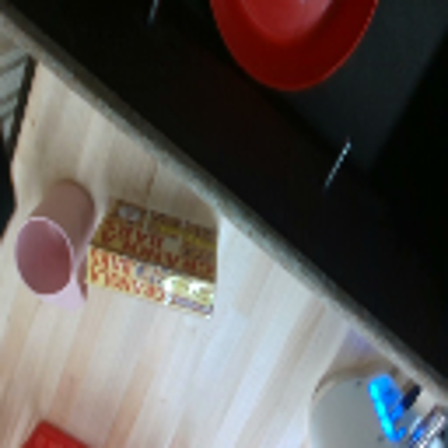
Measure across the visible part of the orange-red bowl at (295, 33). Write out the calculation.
Real size ≈ 9.1 cm
Edge pixels: (225, 45), (355, 45)
Apparent size = 355 - 225 = 130 px
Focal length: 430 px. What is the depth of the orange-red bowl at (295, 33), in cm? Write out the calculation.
Distance from the camera = focal length * real size / apparent size = 430 * 9.1 / 130 = 30.1 cm
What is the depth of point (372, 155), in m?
0.355
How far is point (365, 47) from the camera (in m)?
0.328
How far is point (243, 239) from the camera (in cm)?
55.6
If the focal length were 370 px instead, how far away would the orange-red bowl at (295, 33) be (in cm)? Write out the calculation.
Distance from the camera = focal length * real size / apparent size = 370 * 9.1 / 130 = 25.9 cm
